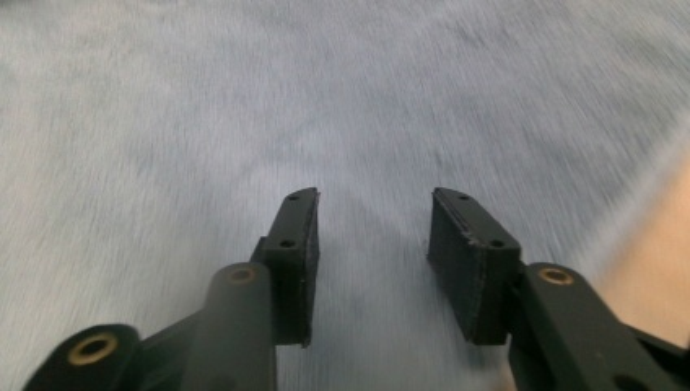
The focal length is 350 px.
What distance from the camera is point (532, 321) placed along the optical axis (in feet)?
0.21

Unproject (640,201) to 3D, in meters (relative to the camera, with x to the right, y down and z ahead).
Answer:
(0.103, 0.002, 0.122)

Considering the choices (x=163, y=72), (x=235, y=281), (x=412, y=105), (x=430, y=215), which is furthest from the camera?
(x=163, y=72)

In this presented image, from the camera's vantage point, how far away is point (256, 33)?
0.626ft

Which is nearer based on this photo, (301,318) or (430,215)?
(301,318)

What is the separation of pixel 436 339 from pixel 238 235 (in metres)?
0.08

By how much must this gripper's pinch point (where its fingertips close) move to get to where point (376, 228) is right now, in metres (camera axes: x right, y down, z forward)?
(0.003, 0.004, 0.019)

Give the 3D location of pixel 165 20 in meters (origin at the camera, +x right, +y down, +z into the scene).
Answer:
(-0.105, -0.104, 0.207)

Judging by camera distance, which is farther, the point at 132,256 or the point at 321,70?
the point at 321,70

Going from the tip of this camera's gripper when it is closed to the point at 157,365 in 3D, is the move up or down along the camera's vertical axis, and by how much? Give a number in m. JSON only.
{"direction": "down", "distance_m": 0.020}

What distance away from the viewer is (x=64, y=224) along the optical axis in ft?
0.50

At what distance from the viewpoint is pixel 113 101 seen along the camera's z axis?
18.2 centimetres

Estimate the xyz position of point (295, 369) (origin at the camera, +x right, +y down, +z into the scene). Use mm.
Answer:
(-15, 55, 113)

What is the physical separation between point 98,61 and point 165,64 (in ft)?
0.14

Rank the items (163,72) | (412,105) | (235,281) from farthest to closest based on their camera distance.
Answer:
1. (163,72)
2. (412,105)
3. (235,281)

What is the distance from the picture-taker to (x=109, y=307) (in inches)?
4.90

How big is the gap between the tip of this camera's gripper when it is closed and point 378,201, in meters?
0.03

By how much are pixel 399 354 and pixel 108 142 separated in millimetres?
163

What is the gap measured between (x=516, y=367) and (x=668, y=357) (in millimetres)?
24

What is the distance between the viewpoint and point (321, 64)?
174 millimetres

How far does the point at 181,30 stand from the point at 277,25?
58 mm

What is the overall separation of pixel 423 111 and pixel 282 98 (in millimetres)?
66

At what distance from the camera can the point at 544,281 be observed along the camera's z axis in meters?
0.07

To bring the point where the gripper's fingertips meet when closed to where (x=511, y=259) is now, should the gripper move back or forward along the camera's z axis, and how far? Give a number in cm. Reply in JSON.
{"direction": "back", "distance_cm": 4.1}

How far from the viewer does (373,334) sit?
0.377 ft

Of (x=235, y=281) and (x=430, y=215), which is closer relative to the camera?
(x=235, y=281)

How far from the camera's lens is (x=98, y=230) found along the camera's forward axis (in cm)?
14.8
